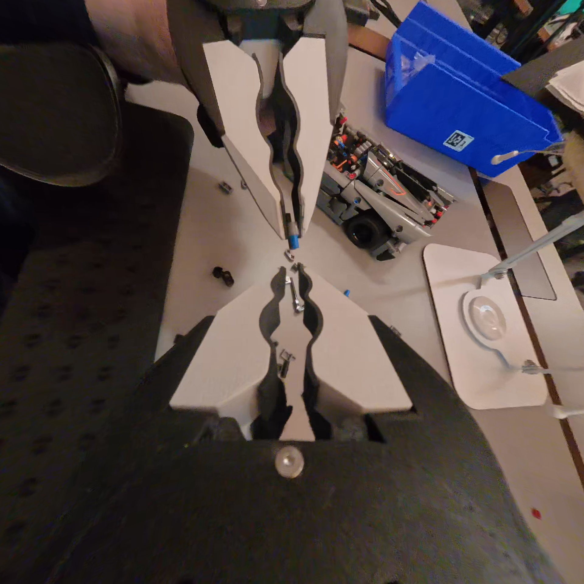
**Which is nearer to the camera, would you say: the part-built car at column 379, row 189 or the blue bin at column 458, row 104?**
the part-built car

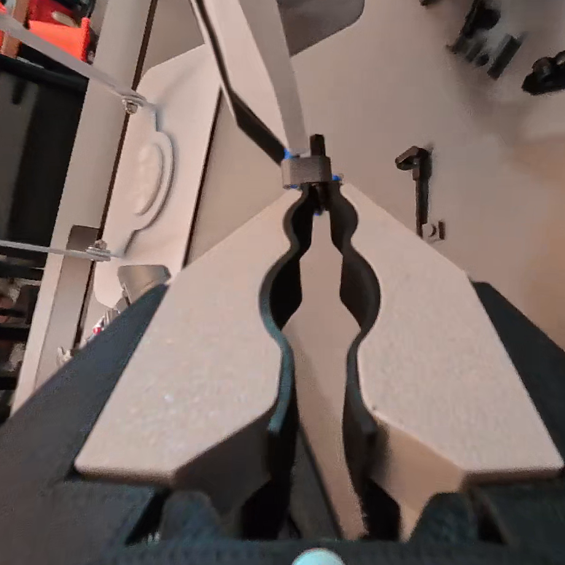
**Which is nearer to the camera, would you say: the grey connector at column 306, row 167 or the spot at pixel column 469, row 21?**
the grey connector at column 306, row 167

